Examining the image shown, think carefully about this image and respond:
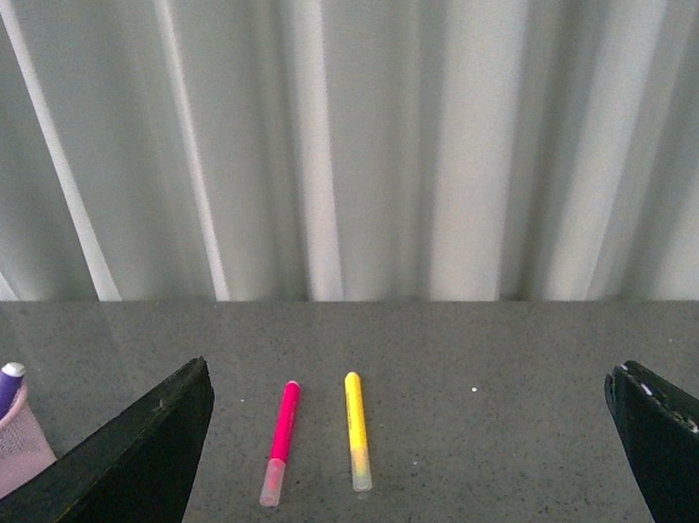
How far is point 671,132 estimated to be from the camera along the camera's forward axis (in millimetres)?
576

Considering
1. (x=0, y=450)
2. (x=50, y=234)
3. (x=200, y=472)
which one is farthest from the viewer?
(x=50, y=234)

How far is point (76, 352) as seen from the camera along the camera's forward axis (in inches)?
22.75

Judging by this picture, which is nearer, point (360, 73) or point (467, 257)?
point (360, 73)

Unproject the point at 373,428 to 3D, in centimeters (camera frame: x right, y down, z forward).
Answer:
(2.3, 15.8, 45.5)

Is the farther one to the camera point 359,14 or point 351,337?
point 351,337

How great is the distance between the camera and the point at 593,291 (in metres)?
0.644

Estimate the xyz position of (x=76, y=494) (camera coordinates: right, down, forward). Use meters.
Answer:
(-0.036, 0.030, 0.064)

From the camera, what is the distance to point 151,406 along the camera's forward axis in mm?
82

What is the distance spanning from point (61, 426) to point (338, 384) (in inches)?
10.78

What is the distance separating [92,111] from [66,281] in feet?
0.929

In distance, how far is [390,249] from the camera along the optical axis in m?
0.664

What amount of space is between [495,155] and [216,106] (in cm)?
31.5

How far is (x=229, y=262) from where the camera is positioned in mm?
639

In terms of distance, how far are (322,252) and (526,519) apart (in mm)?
378

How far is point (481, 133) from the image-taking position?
0.530 meters

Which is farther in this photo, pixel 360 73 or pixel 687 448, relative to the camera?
pixel 360 73

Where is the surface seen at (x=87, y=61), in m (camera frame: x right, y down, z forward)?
(-0.283, -0.216, 0.531)

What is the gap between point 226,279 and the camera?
64.9 centimetres

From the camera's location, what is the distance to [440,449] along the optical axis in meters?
0.431

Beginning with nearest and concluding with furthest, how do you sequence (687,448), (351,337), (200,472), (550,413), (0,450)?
(687,448) → (0,450) → (200,472) → (550,413) → (351,337)

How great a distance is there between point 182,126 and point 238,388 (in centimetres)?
29.4

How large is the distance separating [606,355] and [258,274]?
1.468ft
